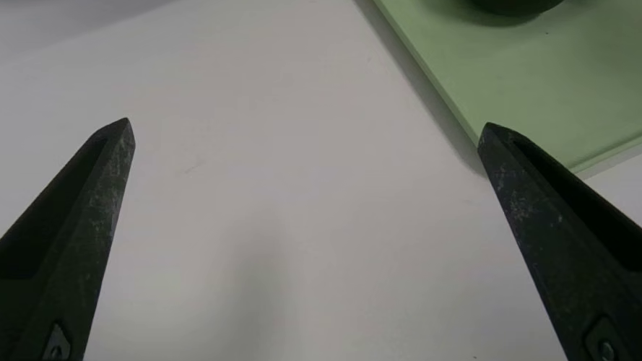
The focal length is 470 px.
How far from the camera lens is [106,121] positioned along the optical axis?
27.1 centimetres

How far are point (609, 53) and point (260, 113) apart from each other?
0.211 m

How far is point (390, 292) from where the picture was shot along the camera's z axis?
0.771 ft

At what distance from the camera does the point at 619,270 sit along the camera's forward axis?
0.080 m

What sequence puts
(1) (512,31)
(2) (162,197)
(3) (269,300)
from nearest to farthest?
(3) (269,300) < (2) (162,197) < (1) (512,31)

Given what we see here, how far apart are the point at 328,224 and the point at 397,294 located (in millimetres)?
48

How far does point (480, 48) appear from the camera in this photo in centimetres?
29.2

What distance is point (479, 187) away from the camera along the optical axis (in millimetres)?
258

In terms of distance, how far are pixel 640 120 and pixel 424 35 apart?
127mm

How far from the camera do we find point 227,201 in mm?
252

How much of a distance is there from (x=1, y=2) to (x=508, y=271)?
37.6 cm

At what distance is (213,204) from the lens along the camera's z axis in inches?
9.89

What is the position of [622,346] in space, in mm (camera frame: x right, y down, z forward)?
(46, 26, 79)

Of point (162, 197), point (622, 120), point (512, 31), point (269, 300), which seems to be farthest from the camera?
point (512, 31)

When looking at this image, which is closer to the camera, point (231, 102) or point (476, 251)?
point (476, 251)

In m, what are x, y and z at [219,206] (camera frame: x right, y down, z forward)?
(-0.055, 0.014, 0.251)

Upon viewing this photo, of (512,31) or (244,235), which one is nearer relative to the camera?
(244,235)

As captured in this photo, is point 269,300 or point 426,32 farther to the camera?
point 426,32

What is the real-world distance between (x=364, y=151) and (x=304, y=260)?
70 millimetres

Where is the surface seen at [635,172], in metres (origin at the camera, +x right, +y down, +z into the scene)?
(0.164, -0.005, 0.262)

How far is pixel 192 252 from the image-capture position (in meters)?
0.240

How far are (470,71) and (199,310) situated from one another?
205 millimetres

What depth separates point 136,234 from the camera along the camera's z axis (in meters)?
0.244
